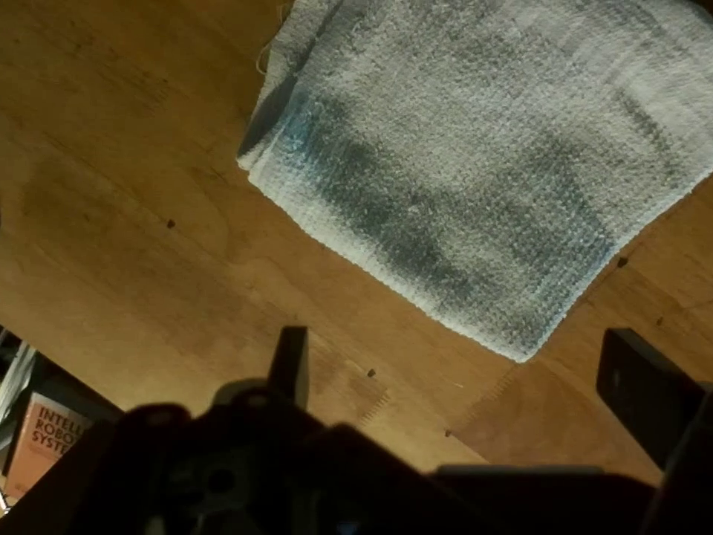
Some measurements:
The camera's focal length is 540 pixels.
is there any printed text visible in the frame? Yes, there's text on the orange cover at the lower left.
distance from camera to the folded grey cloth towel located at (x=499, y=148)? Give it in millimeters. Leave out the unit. 271
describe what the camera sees A folded greyish cloth with dark and bluish patches lies on a wooden surface, with black gripper fingers at the bottom and an orange book in the lower left corner.
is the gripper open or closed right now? The gripper is open.
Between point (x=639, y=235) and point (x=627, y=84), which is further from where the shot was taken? point (x=639, y=235)
